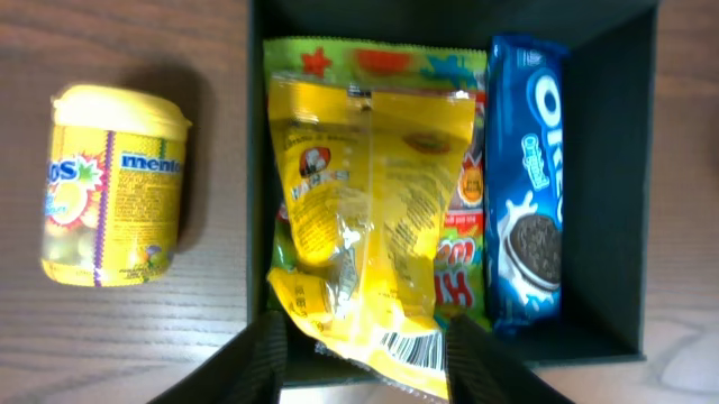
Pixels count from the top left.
Is the yellow snack packet seen at (371,149) beyond where the jaws end up after a 6 cm advance along their pointing direction? yes
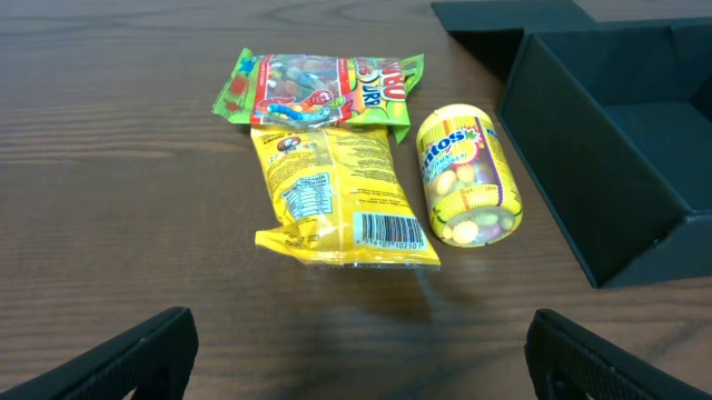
Is the yellow snack packet beyond where the jaws end up after a 5.4 cm advance along their pointing direction? yes
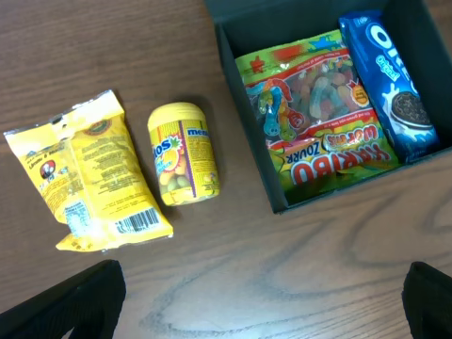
Is the blue packet seen at (385,78) beyond where the jaws end up after a 62 cm advance along their pointing direction? no
